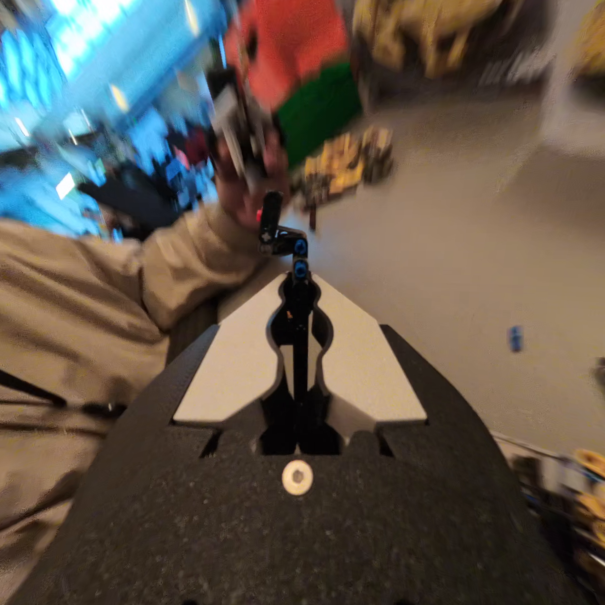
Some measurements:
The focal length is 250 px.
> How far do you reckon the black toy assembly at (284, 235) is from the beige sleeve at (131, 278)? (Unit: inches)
16.1 inches
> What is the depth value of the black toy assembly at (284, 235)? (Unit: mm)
127 millimeters
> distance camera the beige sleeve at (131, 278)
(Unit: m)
0.426 meters
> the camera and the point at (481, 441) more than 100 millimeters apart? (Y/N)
N
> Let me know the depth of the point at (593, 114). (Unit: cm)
19.8 centimeters
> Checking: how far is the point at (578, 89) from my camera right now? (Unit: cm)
19.8 centimeters
